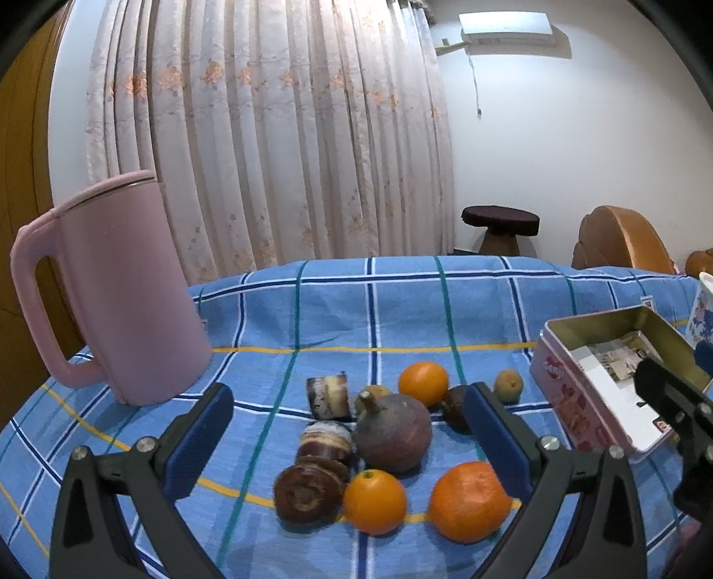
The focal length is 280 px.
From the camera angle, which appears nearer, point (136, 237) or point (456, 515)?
point (456, 515)

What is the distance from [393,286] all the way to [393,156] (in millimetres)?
1492

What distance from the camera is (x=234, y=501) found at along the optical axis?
0.123 metres

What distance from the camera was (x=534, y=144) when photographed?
5.679 feet

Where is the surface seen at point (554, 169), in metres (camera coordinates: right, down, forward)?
(1.655, -1.025, 1.711)

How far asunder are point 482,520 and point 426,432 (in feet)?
0.212

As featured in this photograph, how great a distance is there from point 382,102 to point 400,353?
161.0 centimetres

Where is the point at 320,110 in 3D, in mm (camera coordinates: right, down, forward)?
(-155, -823, 1064)

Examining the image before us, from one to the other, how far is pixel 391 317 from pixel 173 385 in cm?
23.1

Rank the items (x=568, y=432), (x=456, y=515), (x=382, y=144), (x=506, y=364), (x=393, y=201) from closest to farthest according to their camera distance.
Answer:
(x=456, y=515)
(x=568, y=432)
(x=506, y=364)
(x=382, y=144)
(x=393, y=201)

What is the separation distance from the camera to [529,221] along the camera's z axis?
1608mm

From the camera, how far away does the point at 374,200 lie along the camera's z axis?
145.0 centimetres

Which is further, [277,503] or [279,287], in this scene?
[279,287]

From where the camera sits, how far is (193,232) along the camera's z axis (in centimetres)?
76.3

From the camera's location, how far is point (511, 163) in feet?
6.329

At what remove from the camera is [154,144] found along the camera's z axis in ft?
1.942

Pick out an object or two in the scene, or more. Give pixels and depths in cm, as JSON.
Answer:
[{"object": "pink jug", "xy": [115, 291], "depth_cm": 16.8}, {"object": "desk", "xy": [445, 308], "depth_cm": 26.9}, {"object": "small brown fruit", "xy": [508, 384], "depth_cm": 18.2}, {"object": "purplish round fruit", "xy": [393, 433], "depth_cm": 13.6}]

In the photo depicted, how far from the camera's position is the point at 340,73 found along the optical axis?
1014mm
